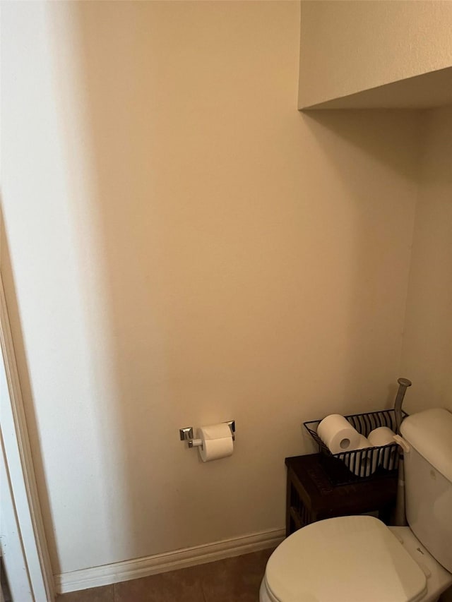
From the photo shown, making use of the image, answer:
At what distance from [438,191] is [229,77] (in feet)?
2.55

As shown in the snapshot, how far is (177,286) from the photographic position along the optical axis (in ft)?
4.85

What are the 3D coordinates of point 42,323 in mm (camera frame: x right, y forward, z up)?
(-580, 1413, -71)

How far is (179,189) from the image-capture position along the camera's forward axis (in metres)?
1.40

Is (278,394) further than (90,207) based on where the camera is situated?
Yes

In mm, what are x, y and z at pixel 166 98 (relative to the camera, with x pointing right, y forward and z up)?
(-176, 1320, 597)

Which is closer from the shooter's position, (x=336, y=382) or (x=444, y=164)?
(x=444, y=164)

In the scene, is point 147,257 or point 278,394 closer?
point 147,257

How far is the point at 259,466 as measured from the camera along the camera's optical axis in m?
1.78

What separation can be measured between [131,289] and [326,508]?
39.1 inches

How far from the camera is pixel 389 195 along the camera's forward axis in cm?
157

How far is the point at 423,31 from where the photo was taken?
2.87 feet

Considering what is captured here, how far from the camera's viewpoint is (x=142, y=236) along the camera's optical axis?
1.41 metres

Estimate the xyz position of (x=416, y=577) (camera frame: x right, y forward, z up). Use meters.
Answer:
(0.54, 1.27, -0.78)

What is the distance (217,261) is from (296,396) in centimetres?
62

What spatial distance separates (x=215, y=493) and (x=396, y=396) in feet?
2.60

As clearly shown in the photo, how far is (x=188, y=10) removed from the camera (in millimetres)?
1273

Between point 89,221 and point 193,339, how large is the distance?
52 centimetres

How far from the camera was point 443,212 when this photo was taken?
4.87 feet

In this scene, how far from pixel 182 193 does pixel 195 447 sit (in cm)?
92

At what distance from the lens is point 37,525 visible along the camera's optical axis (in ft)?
4.99
